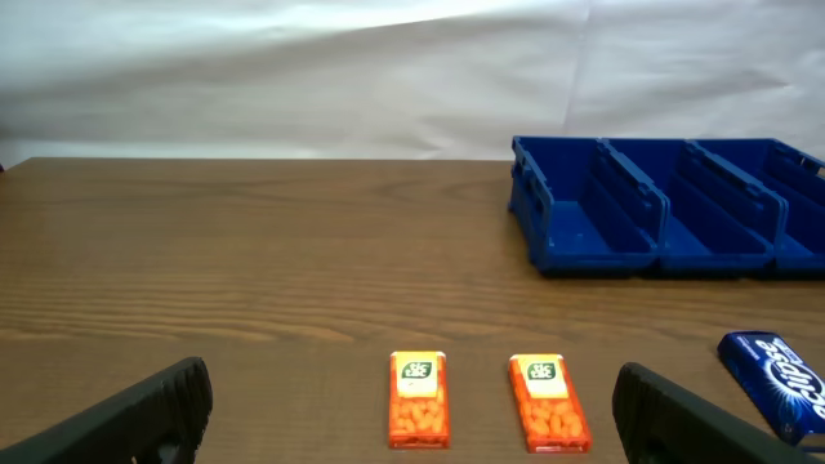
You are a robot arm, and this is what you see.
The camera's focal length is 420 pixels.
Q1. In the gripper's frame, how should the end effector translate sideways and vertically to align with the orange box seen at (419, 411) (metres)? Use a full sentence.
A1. To line the gripper up with the orange box seen at (419, 411) in its own frame, it should move 0.002 metres to the right and 0.142 metres down.

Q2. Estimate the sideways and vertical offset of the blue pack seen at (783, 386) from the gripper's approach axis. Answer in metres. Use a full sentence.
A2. The in-plane displacement from the gripper axis to the blue pack seen at (783, 386) amounts to 0.232 metres to the right and 0.129 metres down.

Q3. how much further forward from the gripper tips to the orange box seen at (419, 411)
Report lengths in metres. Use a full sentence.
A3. The forward distance from the fingertips along the approach axis to the orange box seen at (419, 411) is 0.113 metres.

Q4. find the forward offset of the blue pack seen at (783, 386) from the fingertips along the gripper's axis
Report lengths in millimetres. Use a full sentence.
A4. The remaining forward travel before the fingers are even with the blue pack seen at (783, 386) is 136 millimetres.

